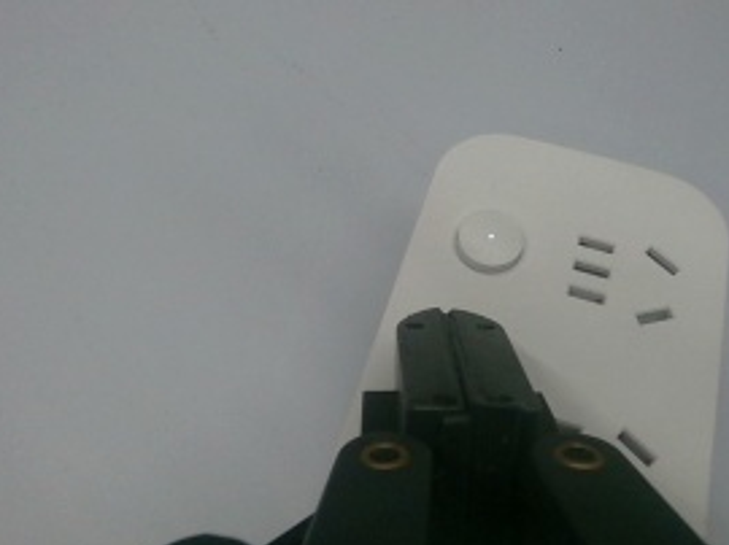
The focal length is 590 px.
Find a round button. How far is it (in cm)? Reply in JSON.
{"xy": [490, 241], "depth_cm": 12.7}
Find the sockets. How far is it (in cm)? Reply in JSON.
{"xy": [622, 279], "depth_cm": 12.5}
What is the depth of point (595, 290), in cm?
12.4
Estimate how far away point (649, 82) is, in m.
0.20
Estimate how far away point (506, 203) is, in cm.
13.3
